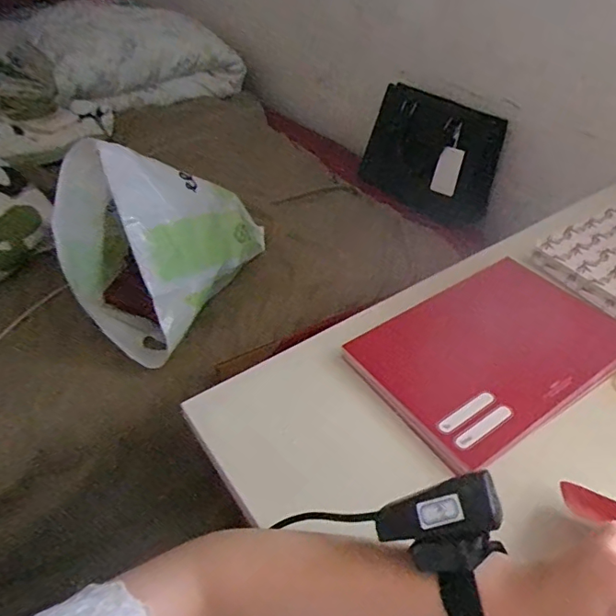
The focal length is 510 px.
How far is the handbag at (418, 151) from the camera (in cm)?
103.0
